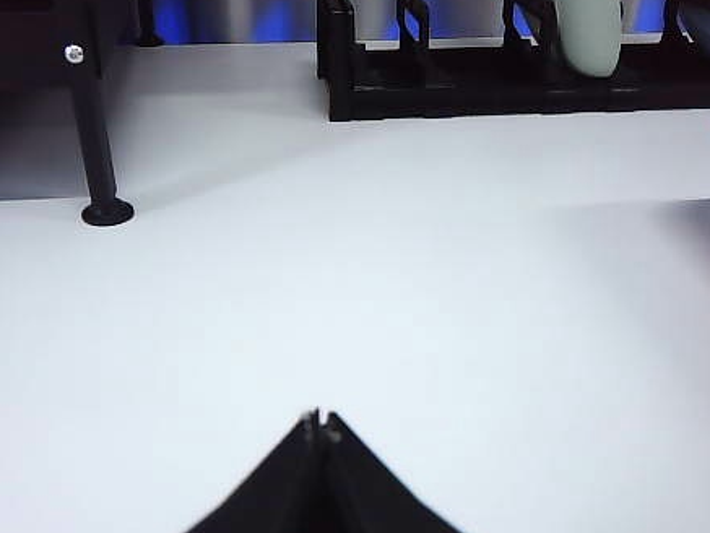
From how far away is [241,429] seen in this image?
0.274 meters

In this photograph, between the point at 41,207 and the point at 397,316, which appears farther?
the point at 41,207

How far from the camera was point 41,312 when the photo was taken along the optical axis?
0.331 meters

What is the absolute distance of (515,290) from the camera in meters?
0.362

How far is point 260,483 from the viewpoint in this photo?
9.9cm

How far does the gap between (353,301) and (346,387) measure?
2.45 inches

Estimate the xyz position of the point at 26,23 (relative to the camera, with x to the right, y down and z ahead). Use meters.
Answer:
(-0.151, -0.112, 0.338)

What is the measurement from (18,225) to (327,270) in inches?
6.87

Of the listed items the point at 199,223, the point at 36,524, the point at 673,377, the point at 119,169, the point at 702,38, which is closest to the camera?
the point at 36,524

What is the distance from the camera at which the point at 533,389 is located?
0.300m

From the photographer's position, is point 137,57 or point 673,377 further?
point 137,57

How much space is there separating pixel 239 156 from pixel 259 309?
0.178m

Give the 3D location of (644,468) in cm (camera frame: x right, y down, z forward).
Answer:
(10.2, 7.2, 26.6)

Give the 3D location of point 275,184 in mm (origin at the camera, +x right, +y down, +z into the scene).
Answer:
(-49, -51, 456)

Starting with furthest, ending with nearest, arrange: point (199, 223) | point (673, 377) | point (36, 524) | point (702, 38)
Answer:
point (702, 38)
point (199, 223)
point (673, 377)
point (36, 524)

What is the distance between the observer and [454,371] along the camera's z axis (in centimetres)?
30.8

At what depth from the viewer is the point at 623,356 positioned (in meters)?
0.321

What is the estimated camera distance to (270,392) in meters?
0.292

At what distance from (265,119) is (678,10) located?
37.3 centimetres

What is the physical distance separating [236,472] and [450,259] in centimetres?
17.6

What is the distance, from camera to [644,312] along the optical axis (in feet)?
1.146

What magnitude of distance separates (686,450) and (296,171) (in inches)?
11.21
